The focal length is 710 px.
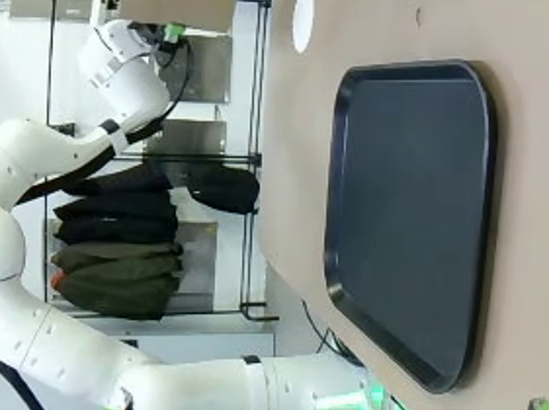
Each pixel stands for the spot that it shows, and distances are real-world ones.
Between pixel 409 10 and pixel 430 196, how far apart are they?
18.0 cm

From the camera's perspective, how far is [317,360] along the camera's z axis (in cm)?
107.2

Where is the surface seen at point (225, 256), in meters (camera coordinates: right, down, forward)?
(-0.319, 0.335, 4.597)

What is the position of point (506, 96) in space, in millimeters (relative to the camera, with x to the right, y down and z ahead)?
(162, -77, 476)

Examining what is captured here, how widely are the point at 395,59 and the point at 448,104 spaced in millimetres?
129

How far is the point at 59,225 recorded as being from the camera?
13.517 feet

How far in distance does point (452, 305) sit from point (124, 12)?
2.071 feet

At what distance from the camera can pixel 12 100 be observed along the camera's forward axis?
13.611 ft

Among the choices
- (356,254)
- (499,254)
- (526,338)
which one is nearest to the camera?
(526,338)

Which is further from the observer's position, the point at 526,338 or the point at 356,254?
the point at 356,254

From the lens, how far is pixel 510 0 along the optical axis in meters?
0.47

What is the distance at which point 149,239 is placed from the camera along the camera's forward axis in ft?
13.72

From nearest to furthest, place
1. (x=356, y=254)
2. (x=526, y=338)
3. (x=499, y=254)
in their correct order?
(x=526, y=338)
(x=499, y=254)
(x=356, y=254)

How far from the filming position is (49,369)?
966mm

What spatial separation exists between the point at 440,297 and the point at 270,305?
161.92 inches

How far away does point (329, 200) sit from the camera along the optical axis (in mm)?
806

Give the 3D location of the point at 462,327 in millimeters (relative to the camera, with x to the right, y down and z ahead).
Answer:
(143, 93, 524)

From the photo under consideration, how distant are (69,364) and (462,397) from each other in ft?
2.07

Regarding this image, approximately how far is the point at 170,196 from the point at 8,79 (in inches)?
49.91

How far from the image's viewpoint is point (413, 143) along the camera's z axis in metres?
0.62

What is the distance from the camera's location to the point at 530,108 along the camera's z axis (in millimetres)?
449
